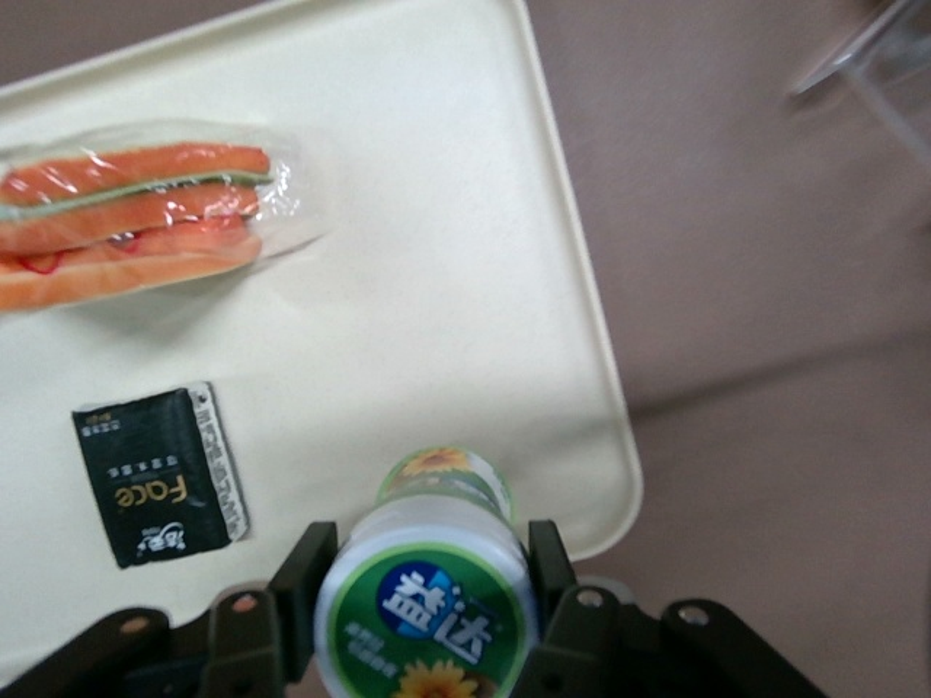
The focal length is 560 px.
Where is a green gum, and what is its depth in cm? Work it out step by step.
Position in the image: (425, 599)
Opposite edges: (328, 572), (528, 572)
Span in pixels = 528 − 328 = 200 px
True span ≈ 4.6 cm
Depth = focal length × true span / span in pixels = 560 × 4.6 / 200 = 12.9 cm
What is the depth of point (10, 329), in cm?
27.1
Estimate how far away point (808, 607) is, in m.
0.259
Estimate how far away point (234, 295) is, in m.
0.262
